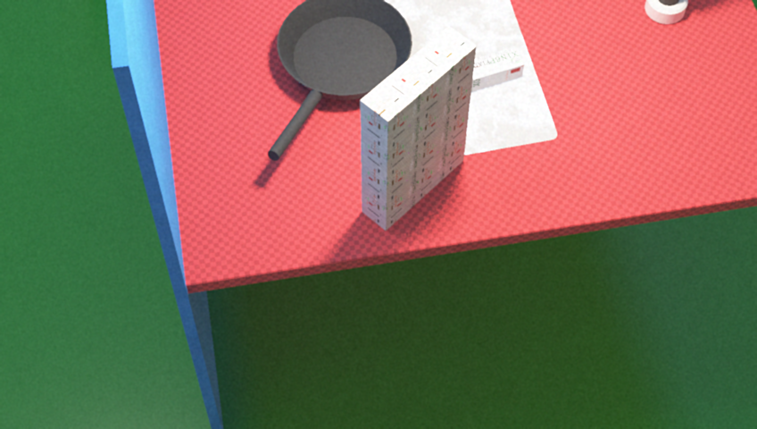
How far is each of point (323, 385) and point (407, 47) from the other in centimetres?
76.3

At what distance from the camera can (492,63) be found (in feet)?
7.24

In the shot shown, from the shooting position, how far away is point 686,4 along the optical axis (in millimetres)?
2289

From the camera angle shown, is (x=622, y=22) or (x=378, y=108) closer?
(x=378, y=108)

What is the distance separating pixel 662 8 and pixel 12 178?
1501 mm

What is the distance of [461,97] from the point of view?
196.3 cm

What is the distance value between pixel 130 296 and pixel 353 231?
0.82 meters

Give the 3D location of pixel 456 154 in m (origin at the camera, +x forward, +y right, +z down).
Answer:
(2.096, 0.130, -0.101)

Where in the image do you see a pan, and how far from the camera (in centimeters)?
(339, 53), 226.0 centimeters

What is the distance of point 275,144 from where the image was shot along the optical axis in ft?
6.79

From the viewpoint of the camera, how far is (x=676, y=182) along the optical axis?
2.12 m

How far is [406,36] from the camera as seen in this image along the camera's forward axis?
2239mm

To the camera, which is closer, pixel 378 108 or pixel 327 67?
pixel 378 108

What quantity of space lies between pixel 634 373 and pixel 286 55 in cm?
100.3

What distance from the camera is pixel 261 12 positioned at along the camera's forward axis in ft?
7.60

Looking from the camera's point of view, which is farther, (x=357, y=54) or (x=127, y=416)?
(x=127, y=416)

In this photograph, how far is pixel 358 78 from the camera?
87.77 inches

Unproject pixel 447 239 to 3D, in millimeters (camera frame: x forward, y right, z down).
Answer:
(2058, 113, 40)
